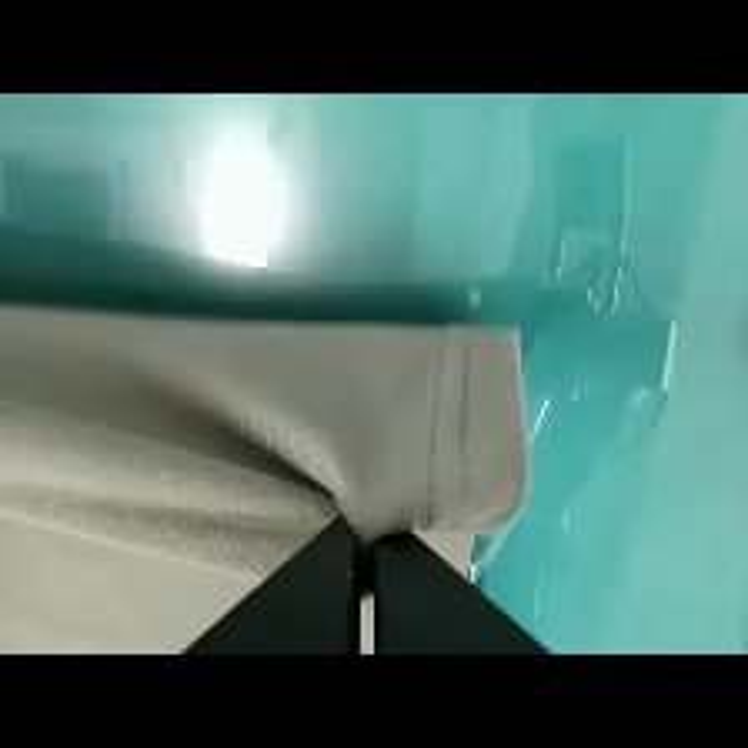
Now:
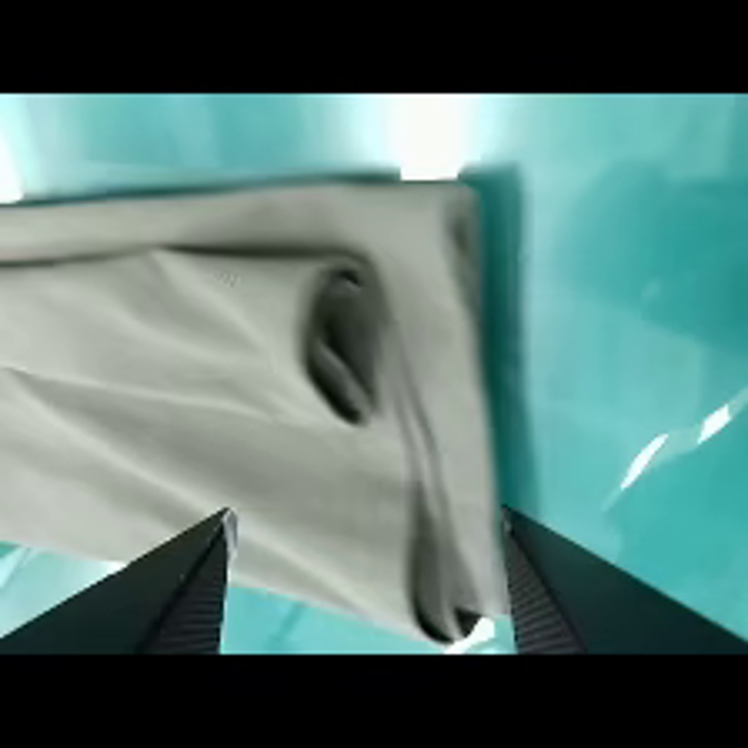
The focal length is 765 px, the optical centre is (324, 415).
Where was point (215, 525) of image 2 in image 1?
on the gripper
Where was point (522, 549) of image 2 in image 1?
on the gripper
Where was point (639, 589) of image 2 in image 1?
on the gripper
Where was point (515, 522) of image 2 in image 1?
on the gripper
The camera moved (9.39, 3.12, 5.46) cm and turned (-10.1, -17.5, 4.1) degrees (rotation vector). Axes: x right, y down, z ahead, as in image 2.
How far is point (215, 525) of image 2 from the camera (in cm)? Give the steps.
In image 1: it moves with the camera, so can't triangulate
Depth ~ 15.7 cm
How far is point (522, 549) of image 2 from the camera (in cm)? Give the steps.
In image 1: it moves with the camera, so can't triangulate
Depth ~ 14.5 cm
